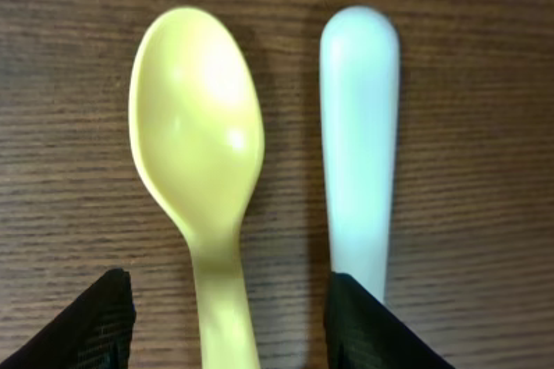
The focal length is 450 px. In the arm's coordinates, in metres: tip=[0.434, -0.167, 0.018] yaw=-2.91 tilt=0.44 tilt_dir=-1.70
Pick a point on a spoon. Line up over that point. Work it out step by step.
Spoon: pixel (361, 43)
Where the gripper would land: (216, 266)
Offset right in the picture ~ 0.038 m
Offset up in the picture ~ 0.056 m
Picture right, in the arm's axes = (cos(yaw), sin(yaw)) = (cos(-2.91), sin(-2.91)) = (-0.973, -0.230)
Picture up, in the arm's axes = (-sin(yaw), cos(yaw)) = (0.230, -0.973)
Move = offset right * picture right + offset up * picture up = 0.038 * (-0.973, -0.230) + 0.056 * (0.230, -0.973) = (-0.024, -0.063) m
Target = tip + move = (0.434, -0.167) + (-0.024, -0.063) = (0.410, -0.230) m
Distance to move = sqrt((-0.024)**2 + (-0.063)**2) = 0.067 m
Lined up before moving (within 0.02 m)? 0.067 >= 0.02, so no
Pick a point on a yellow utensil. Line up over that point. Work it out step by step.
Yellow utensil: pixel (196, 123)
Where the gripper would land: (216, 266)
Offset right in the picture ~ -0.004 m
Offset up in the picture ~ 0.035 m
Picture right, in the arm's axes = (cos(yaw), sin(yaw)) = (cos(-2.91), sin(-2.91)) = (-0.973, -0.230)
Picture up, in the arm's axes = (-sin(yaw), cos(yaw)) = (0.230, -0.973)
Move = offset right * picture right + offset up * picture up = -0.004 * (-0.973, -0.230) + 0.035 * (0.230, -0.973) = (0.012, -0.033) m
Target = tip + move = (0.434, -0.167) + (0.012, -0.033) = (0.446, -0.200) m
Distance to move = sqrt(0.012**2 + (-0.033)**2) = 0.035 m
Lined up before moving (within 0.02 m)? 0.035 >= 0.02, so no
